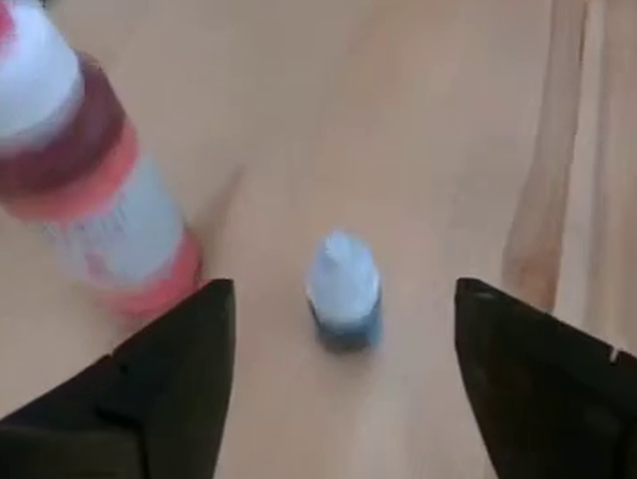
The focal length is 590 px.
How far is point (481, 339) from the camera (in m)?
0.092
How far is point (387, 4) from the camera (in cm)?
23.5
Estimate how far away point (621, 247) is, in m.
0.168
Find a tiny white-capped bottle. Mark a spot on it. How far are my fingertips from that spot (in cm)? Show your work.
Where the fingertips would meet: at (352, 300), depth ≈ 10.9 cm
Tiny white-capped bottle: at (342, 294), depth ≈ 13.3 cm
Ahead = object depth − fingertip depth = 13.3 − 10.9 = 2.4 cm
Right of the fingertips ≈ 0.0 cm
Down from the fingertips ≈ 0.3 cm
Straight-line distance = √(ahead² + right² + down²) = √(2.4² + 0.0² + 0.3²) = 2.4 cm
